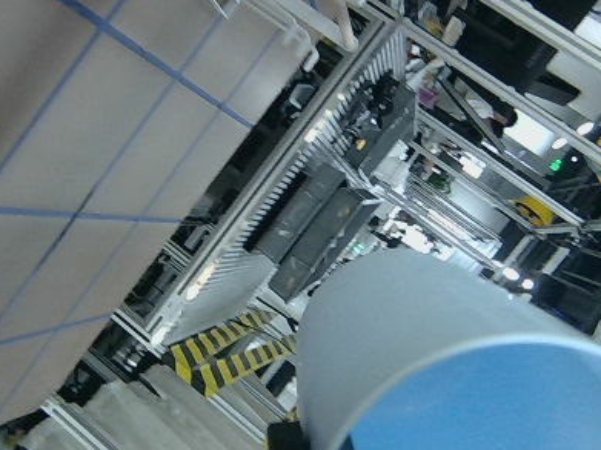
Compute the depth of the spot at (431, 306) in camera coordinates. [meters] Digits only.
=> 0.151
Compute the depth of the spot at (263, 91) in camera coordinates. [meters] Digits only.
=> 1.332
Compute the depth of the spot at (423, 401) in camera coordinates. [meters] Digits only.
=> 0.209
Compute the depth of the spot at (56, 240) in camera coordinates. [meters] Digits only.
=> 0.972
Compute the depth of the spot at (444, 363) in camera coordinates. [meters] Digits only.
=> 0.208
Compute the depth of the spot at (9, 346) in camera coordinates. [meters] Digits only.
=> 1.086
